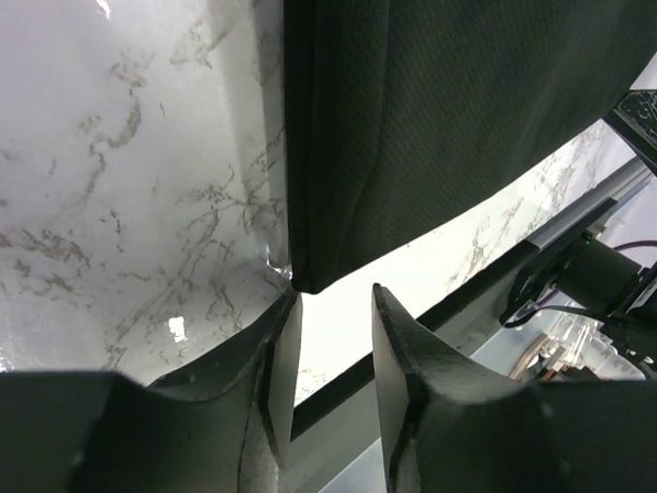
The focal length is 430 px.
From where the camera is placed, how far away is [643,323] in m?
0.360

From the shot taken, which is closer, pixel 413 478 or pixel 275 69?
pixel 413 478

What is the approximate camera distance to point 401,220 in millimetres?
151

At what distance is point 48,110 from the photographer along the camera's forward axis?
0.070 meters

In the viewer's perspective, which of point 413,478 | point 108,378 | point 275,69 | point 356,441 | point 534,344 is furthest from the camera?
point 534,344

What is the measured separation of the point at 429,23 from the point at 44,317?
0.367 ft

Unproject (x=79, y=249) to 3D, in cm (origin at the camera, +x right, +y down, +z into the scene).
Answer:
(-5.1, 0.1, 8.8)

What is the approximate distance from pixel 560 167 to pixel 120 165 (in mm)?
279

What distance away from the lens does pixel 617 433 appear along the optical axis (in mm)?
31

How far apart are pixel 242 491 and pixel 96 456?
47mm

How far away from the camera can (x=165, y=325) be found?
117 mm

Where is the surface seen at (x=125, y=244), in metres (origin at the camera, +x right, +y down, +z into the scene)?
(-0.044, -0.001, 0.094)

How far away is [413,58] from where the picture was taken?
0.110 m

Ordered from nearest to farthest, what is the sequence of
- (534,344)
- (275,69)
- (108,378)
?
(108,378)
(275,69)
(534,344)

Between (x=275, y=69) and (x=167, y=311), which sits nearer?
(x=275, y=69)

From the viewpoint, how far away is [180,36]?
0.253ft

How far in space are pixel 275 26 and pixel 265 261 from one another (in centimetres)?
6.6

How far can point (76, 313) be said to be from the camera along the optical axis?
96 mm

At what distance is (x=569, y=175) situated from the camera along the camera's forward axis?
30.6cm

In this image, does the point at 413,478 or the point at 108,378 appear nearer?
the point at 108,378

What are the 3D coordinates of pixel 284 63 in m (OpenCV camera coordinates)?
(-0.010, -0.040, 0.094)

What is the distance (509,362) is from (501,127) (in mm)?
634

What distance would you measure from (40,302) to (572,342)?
0.969m
